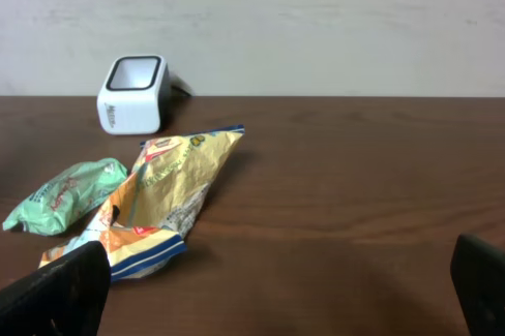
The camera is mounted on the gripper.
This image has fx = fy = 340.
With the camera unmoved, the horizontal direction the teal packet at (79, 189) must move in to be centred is right.
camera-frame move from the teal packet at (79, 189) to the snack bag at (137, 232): 9 cm to the right, 2 cm down and 9 cm back
